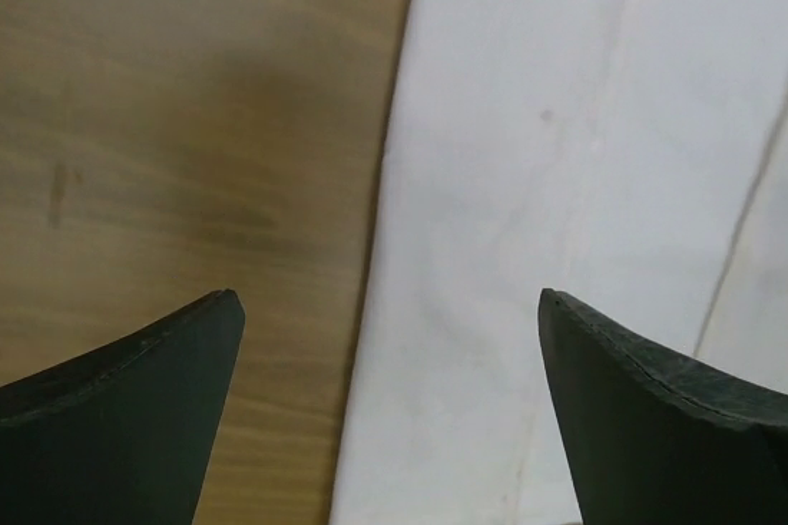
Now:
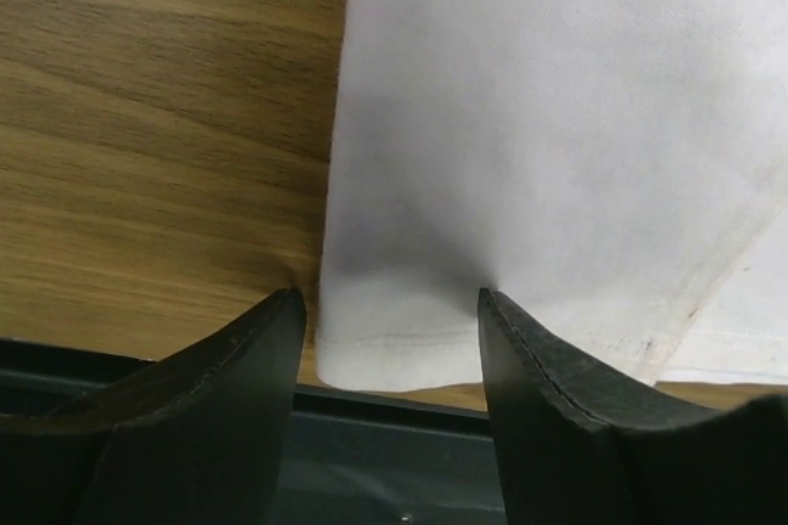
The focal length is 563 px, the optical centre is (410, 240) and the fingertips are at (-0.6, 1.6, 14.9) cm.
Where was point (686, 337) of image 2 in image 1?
[522, 490]
